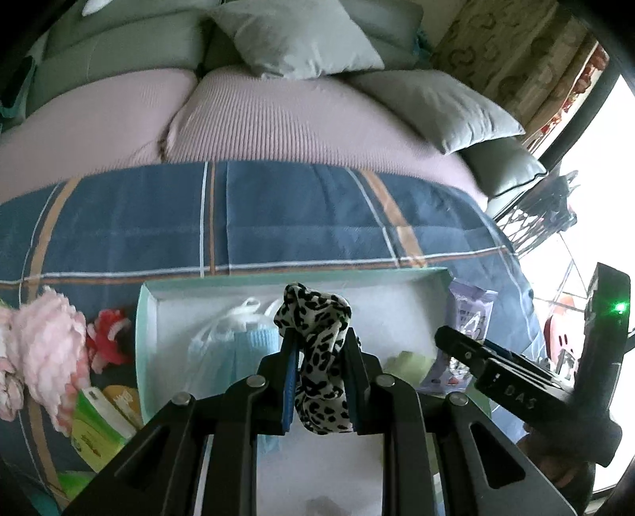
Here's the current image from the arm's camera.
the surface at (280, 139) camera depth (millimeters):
322
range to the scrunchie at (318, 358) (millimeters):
101
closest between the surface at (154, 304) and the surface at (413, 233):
surface at (154, 304)
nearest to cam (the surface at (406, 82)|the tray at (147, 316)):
tray at (147, 316)
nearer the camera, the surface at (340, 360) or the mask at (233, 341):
surface at (340, 360)
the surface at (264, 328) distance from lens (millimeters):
164
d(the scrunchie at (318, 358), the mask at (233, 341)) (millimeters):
71
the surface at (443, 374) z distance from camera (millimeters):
161
